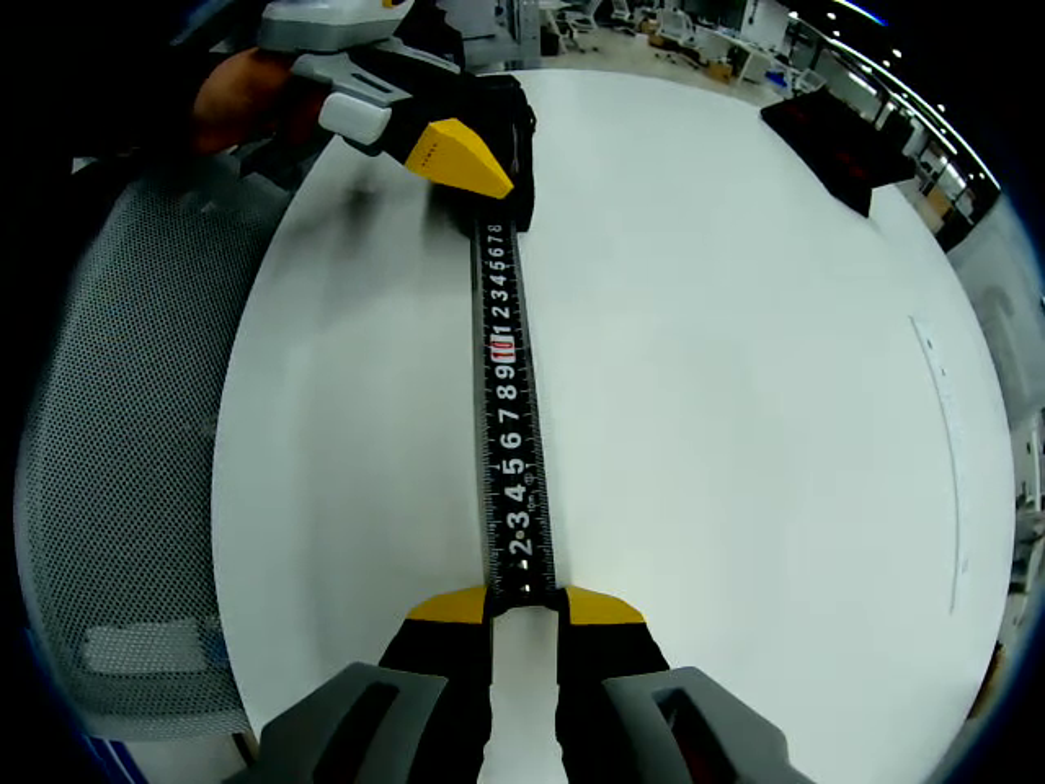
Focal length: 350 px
the black tape measure breadth: 0.8 in
sensor-to-black tape measure distance: 4.6 in
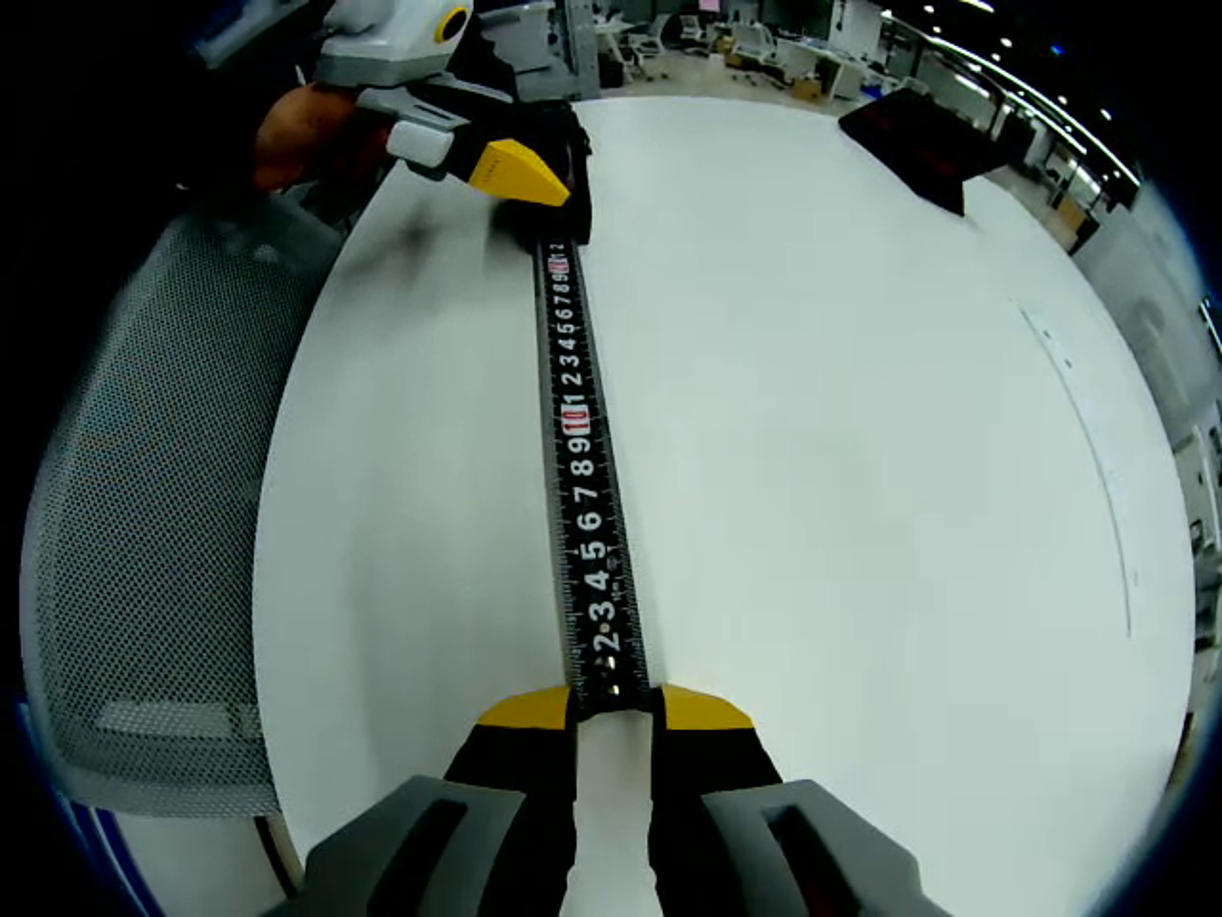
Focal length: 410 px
sensor-to-black tape measure distance: 4.2 in
